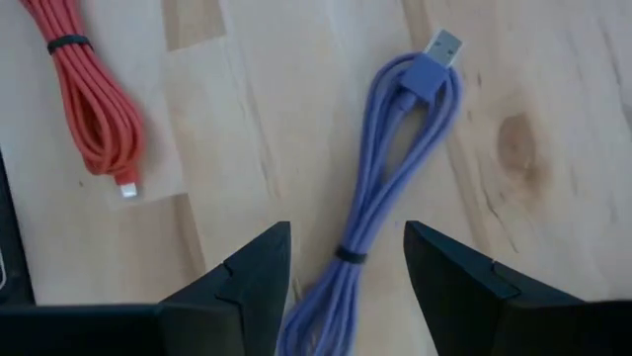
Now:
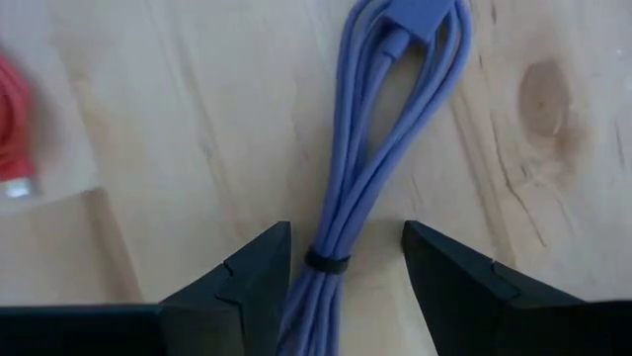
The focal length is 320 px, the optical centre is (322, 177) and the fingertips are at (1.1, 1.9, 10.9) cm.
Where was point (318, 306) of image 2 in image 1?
[342, 288]
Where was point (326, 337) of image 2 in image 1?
[346, 321]
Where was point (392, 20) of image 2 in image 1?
[403, 85]
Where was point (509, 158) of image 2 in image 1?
[489, 186]
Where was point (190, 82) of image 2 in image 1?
[256, 117]
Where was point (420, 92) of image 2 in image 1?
[423, 135]
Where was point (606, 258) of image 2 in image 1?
[565, 265]
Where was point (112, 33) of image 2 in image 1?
[202, 82]
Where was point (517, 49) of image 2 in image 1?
[496, 106]
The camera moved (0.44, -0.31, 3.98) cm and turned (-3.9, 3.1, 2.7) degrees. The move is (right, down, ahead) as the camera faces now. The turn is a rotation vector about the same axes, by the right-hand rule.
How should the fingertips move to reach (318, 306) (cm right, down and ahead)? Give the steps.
Match in image 1: (342, 288)
Lens distortion: small
With the camera's turn undone = (342, 288) rotated by (3.9, -3.1, -2.7) degrees = (329, 263)
Shift in y = 263 − 306 = -43 px
Pixels from centre = 263 − 177 = 86 px
Depth = (focal length × move down − pixels from centre × move ahead) / shift = (320 × (-0.31) − 86 × 3.98) / (-43) = (-99.2 − 342.28) / (-43) = -441.48 / (-43) = 10.3 cm
Right of the camera = (x − centre x) × depth / focal length = (318 − 322) × 10.3 / 320 = -0.1 cm
Down from the camera = (y − centre y) × depth / focal length = (306 − 177) × 10.3 / 320 = 4.2 cm
From the fingertips = (right, down, depth) − fingertips = (-0.1, 4.2, 10.3) − (1.1, 1.9, 10.9) = (-1.2, 2.3, -0.6) cm
Between the fingers? no
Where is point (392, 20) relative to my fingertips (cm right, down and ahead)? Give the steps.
Match in image 1: (403, 85)
Lens distortion: small
With the camera's turn undone = (403, 85) rotated by (3.9, -3.1, -2.7) degrees = (381, 59)
Shift in y = 59 − 20 = 39 px
Pixels from centre = 59 − 177 = -118 px
Depth = (focal length × move down − pixels from centre × move ahead) / shift = (320 × (-0.31) − (-118) × 3.98) / 39 = (-99.2 − (-469.64)) / 39 = 370.44 / 39 = 9.5 cm
Right of the camera = (x − centre x) × depth / focal length = (392 − 322) × 9.5 / 320 = 2.1 cm
Down from the camera = (y − centre y) × depth / focal length = (20 − 177) × 9.5 / 320 = -4.7 cm
From the fingertips = (right, down, depth) − fingertips = (2.1, -4.7, 9.5) − (1.1, 1.9, 10.9) = (1.0, -6.6, -1.4) cm
Between the fingers? no
